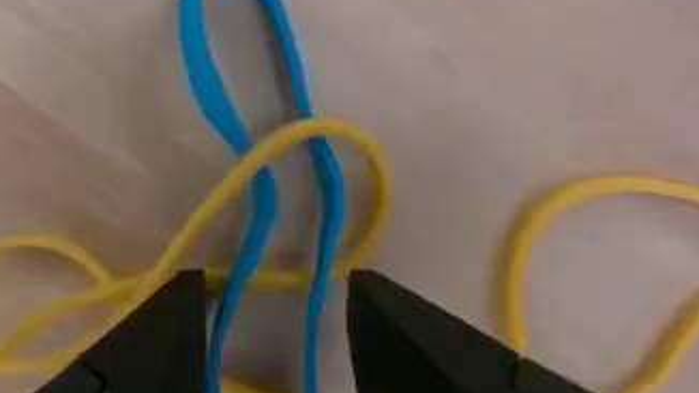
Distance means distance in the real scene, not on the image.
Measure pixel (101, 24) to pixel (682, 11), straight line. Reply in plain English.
roughly 3.7 inches
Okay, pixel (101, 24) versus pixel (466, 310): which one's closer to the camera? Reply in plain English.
Pixel (101, 24) is closer to the camera.
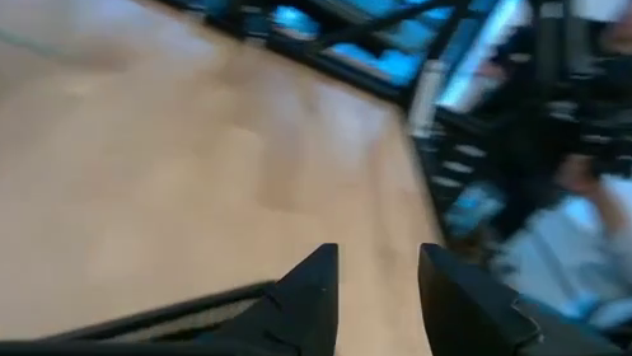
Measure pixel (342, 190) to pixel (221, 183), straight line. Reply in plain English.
roughly 5.9 inches
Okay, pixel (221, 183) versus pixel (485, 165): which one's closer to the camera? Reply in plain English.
Pixel (221, 183) is closer to the camera.
